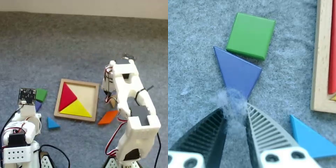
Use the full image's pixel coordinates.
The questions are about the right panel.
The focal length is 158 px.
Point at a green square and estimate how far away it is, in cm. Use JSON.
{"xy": [251, 35], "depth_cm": 13.3}
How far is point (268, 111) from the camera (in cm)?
13.2
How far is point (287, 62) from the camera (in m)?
0.137
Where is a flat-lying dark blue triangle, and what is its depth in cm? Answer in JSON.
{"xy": [237, 72], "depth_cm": 13.1}
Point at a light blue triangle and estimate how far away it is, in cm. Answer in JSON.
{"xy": [308, 138], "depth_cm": 11.8}
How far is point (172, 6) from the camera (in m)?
0.155
